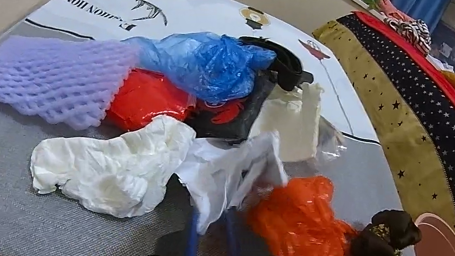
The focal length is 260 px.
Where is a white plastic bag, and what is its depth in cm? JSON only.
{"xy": [234, 169], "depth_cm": 13.1}
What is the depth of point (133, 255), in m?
0.127
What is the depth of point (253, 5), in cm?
135.5
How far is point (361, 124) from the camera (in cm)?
31.9
